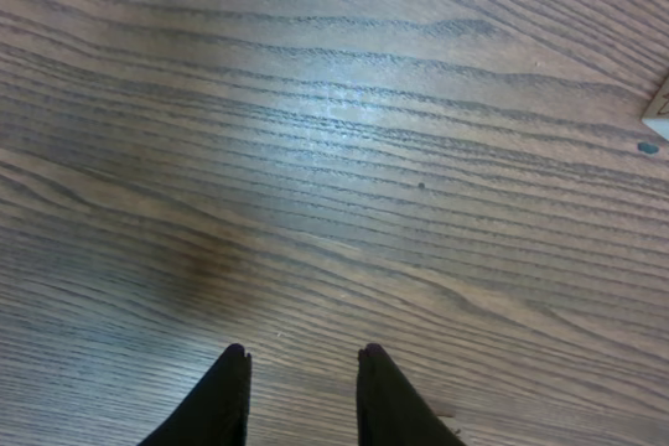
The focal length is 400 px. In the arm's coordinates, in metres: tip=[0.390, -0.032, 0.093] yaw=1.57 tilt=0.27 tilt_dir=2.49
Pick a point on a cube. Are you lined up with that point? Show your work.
Cube: at (667, 118)
Going straight down, the gripper lands at: (262, 243)
Offset right in the picture ~ 0.197 m
Offset up in the picture ~ 0.061 m
Picture right, in the arm's axes = (cos(yaw), sin(yaw)) = (cos(1.57), sin(1.57)) = (0.001, 1.000)
Picture up, in the arm's axes = (-sin(yaw), cos(yaw)) = (-1.000, 0.001)
Move = offset right * picture right + offset up * picture up = 0.197 * (0.001, 1.000) + 0.061 * (-1.000, 0.001) = (-0.061, 0.197) m
Goal = tip + move = (0.390, -0.032) + (-0.061, 0.197) = (0.329, 0.165) m
Distance to move = sqrt((-0.061)**2 + 0.197**2) = 0.206 m
Lined up (within 0.02 m)? 0.206 >= 0.02, so no
